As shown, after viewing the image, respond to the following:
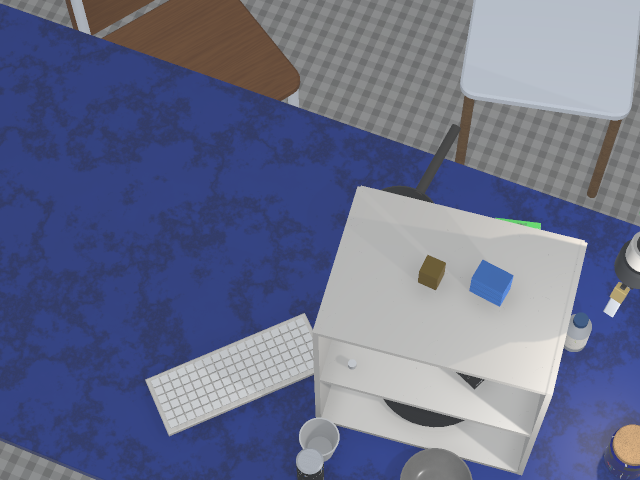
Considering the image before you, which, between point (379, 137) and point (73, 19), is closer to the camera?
point (379, 137)

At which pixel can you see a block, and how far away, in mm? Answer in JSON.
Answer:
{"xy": [431, 272], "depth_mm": 2575}

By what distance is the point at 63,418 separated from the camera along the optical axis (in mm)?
3007

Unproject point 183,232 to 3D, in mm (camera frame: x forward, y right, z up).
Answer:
(3189, -294, 16)

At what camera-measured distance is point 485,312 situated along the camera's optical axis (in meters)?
2.593

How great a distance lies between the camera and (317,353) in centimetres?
266.4

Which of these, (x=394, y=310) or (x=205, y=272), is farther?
(x=205, y=272)

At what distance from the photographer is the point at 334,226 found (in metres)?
3.192

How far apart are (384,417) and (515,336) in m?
0.504

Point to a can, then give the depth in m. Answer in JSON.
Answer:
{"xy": [310, 464], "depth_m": 2.820}

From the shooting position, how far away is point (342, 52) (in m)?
4.382

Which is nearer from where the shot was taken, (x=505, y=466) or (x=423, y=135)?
(x=505, y=466)

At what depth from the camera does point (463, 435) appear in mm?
2971

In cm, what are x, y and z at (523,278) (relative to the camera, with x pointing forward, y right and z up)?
(262.1, 36.1, -6.8)

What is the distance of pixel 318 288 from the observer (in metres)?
3.128

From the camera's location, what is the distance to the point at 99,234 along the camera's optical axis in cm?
318.9

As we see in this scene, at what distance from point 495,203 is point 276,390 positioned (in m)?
0.637

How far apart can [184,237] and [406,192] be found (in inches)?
19.17

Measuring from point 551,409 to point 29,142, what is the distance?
1283 mm
